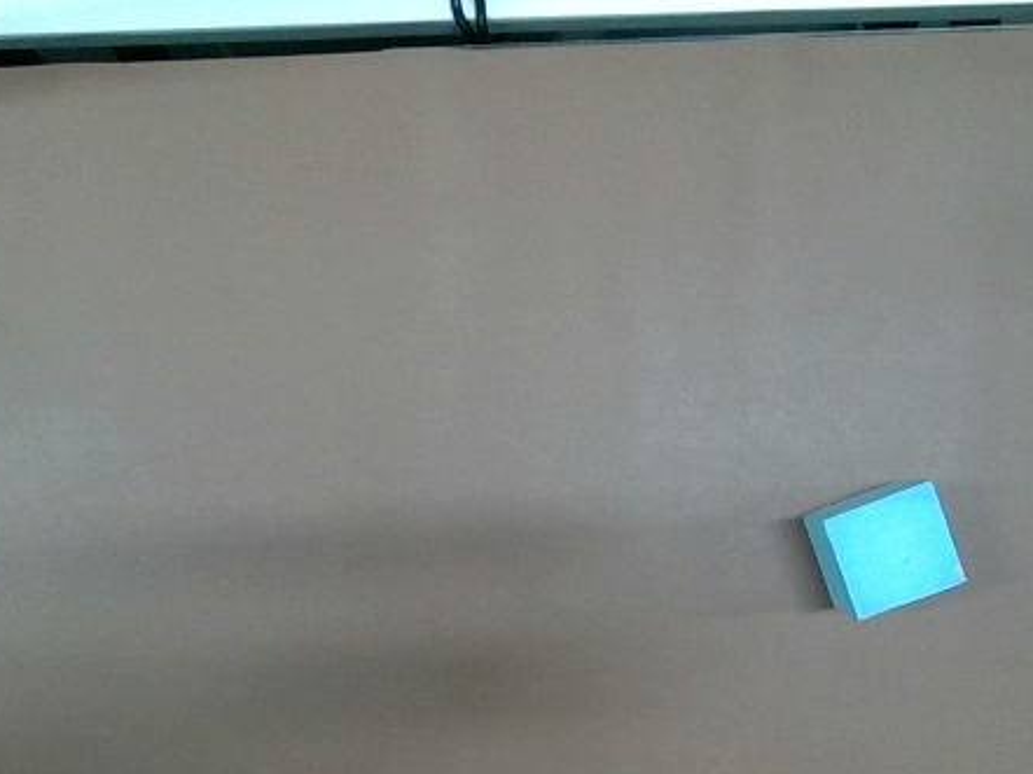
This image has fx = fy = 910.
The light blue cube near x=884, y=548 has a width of 0.07 meters.
